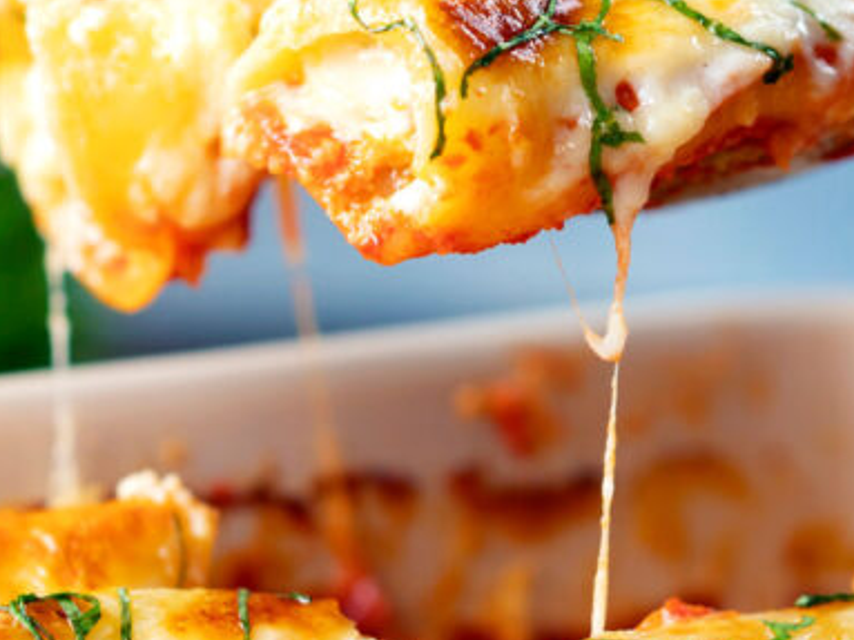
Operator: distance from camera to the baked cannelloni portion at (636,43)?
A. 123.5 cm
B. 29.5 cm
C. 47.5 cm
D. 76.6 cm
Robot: B. 29.5 cm
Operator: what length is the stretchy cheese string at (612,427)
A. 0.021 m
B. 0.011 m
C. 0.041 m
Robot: C. 0.041 m
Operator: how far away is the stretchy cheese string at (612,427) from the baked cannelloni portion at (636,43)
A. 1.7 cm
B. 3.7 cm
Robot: B. 3.7 cm
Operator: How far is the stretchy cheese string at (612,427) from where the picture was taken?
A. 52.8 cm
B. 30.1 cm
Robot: B. 30.1 cm
